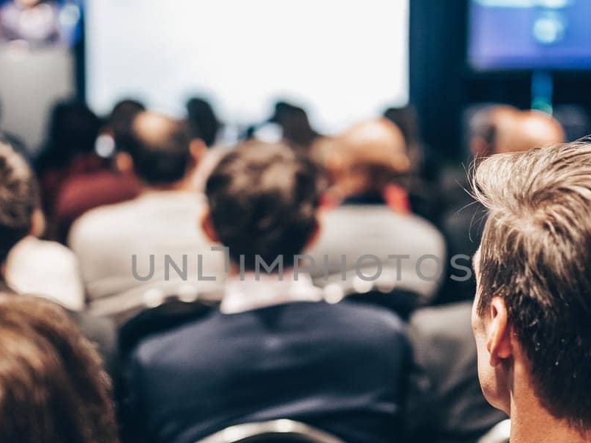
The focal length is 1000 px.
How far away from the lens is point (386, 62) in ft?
26.8

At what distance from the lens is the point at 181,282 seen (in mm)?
3172

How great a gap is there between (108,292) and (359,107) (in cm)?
514

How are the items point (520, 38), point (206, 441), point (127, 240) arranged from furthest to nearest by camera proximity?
point (520, 38) > point (127, 240) > point (206, 441)

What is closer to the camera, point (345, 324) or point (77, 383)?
point (77, 383)

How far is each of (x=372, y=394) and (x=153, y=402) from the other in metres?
0.43

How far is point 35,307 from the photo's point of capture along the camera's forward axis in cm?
87

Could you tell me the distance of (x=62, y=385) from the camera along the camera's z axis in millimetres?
827

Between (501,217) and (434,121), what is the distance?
805 cm

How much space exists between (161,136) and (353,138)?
0.69 m

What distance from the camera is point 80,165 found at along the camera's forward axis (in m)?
4.90

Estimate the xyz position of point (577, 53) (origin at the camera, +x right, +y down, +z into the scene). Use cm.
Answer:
(227, -135, 808)

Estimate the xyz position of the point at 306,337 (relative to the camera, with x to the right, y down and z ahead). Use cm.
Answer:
(2, 22, 190)

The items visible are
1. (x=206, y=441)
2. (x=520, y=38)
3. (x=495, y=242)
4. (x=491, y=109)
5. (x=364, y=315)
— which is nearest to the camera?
(x=495, y=242)

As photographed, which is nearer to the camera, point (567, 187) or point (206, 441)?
point (567, 187)

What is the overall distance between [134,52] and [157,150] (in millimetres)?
4405

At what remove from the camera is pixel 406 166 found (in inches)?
156

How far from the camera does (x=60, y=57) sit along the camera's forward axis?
674 cm

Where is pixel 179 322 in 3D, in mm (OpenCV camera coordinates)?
(-269, 235, 2307)

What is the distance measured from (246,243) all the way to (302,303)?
11.3 inches

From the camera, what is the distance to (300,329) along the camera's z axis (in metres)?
1.90

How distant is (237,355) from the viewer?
73.1 inches

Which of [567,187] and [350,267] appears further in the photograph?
[350,267]
